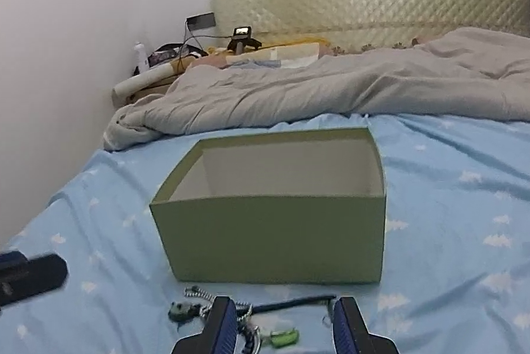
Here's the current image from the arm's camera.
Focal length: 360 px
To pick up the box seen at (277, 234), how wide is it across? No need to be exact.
~232mm
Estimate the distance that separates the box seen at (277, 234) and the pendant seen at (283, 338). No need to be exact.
~102mm
